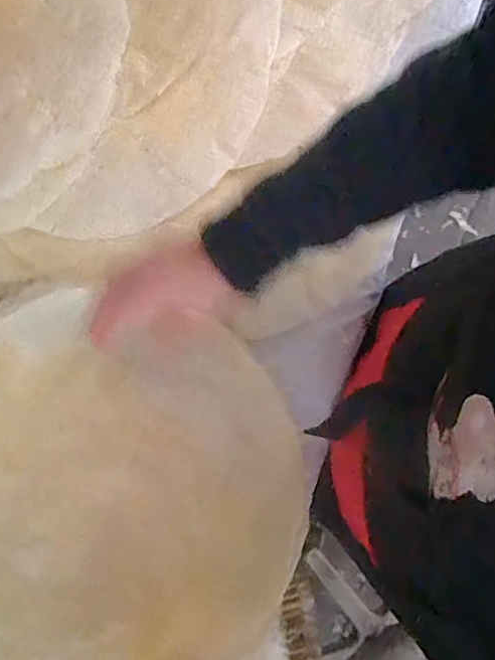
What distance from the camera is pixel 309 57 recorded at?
24.08 inches

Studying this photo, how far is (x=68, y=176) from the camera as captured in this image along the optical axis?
55.4 centimetres

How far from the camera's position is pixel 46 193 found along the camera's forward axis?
554mm

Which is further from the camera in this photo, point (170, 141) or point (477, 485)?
point (170, 141)

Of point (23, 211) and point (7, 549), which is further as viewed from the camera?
point (23, 211)

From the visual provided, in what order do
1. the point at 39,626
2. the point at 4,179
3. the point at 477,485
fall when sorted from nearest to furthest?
the point at 477,485 → the point at 39,626 → the point at 4,179

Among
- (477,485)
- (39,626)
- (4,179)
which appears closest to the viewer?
(477,485)

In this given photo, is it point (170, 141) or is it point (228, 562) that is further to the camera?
point (170, 141)

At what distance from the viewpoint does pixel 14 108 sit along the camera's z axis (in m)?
0.549

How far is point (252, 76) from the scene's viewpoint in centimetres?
59.0

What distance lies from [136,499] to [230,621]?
131 millimetres

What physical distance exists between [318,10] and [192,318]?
377 millimetres

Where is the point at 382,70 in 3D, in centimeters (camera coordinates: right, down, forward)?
(14.7, -28.8, 62.8)

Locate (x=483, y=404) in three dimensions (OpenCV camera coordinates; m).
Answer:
(0.096, 0.030, 0.243)

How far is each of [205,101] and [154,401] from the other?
12.44 inches

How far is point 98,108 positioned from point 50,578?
1.491 ft

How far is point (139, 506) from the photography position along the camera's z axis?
0.519 m

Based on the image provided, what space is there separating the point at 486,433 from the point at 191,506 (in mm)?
347

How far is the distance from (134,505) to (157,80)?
1.388 feet

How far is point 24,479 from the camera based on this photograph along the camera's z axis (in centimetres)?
51.2

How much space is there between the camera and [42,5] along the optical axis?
57.4 cm

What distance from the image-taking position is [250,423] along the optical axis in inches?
22.15

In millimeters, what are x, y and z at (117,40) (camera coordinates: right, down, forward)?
(-138, -304, 567)
